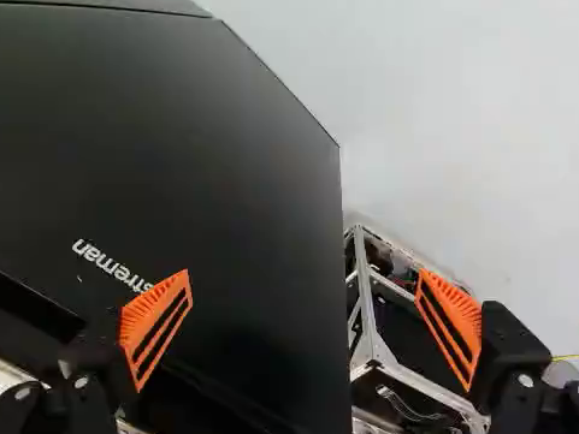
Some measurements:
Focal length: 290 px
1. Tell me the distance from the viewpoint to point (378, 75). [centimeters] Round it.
It's roughly 76 centimeters from the lens.
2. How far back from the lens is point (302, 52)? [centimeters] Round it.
75 centimeters or so.
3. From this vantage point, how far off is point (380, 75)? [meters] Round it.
0.75 meters, roughly.
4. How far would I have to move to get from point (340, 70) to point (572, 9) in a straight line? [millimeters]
Straight line: 569 millimeters.
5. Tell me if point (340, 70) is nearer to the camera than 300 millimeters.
No
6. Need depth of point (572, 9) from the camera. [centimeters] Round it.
Point (572, 9) sits about 63 centimeters away.
